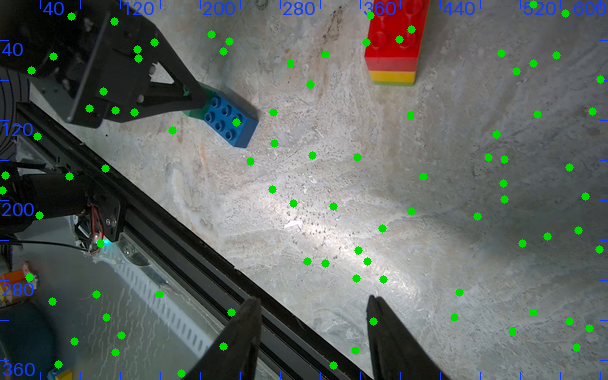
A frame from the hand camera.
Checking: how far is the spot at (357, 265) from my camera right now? Roughly 20 centimetres.
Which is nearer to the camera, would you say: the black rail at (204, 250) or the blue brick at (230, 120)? That's the blue brick.
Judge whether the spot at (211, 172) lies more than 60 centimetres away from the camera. No
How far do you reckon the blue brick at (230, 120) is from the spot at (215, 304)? About 21 centimetres apart.
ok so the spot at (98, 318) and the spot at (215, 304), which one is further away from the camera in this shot It's the spot at (98, 318).
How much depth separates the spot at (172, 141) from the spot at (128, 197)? Something like 5 centimetres.
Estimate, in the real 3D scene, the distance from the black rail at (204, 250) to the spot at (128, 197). Straight line: 15 centimetres.
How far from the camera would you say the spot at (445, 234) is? 17 centimetres, roughly.
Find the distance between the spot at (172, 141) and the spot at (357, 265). approx 26 centimetres
